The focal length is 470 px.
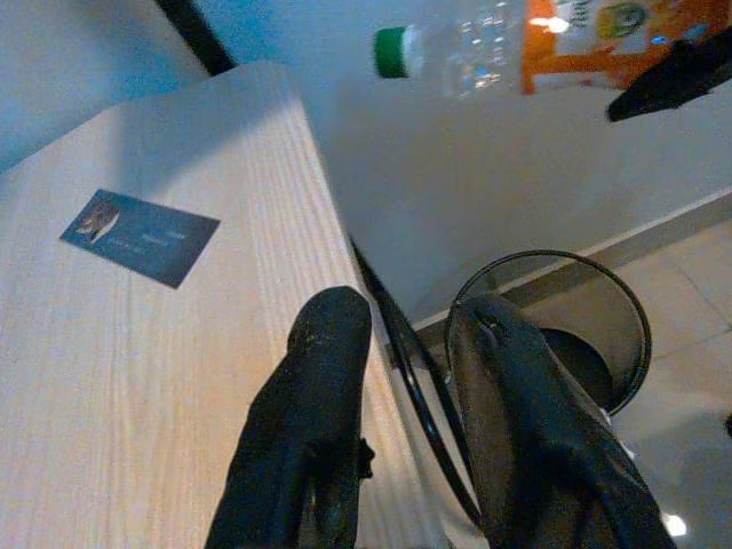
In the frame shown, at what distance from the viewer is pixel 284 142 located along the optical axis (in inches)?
10.58

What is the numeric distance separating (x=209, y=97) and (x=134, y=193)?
0.086m

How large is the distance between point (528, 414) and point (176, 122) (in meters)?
0.328

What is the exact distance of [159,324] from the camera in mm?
223

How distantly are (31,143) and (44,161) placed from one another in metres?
0.033

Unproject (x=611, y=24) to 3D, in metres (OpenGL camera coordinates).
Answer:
(0.119, 0.122, -0.227)

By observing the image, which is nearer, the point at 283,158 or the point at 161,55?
the point at 283,158

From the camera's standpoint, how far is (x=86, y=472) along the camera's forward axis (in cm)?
19.2

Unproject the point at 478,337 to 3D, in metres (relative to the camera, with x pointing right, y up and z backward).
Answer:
(0.019, -0.011, -0.082)

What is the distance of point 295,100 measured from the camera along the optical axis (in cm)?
28.9

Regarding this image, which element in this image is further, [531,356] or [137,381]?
[137,381]

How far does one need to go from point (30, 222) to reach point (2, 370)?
0.123 m

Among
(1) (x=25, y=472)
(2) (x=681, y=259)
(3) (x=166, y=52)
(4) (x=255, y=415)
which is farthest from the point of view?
(2) (x=681, y=259)

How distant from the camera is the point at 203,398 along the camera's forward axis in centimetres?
19.1

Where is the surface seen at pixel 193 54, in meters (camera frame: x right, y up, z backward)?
(-0.129, 0.161, -0.341)

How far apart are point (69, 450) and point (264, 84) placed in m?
0.239

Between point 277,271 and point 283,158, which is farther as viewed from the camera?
point 283,158

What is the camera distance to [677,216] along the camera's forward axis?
861 mm

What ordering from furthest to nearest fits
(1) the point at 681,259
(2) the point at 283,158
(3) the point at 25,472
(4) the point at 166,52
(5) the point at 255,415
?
(1) the point at 681,259 > (4) the point at 166,52 > (2) the point at 283,158 > (3) the point at 25,472 > (5) the point at 255,415

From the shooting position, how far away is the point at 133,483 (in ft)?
0.597

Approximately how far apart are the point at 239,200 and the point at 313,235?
0.198ft

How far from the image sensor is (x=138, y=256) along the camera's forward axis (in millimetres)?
258

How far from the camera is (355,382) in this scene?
0.070m
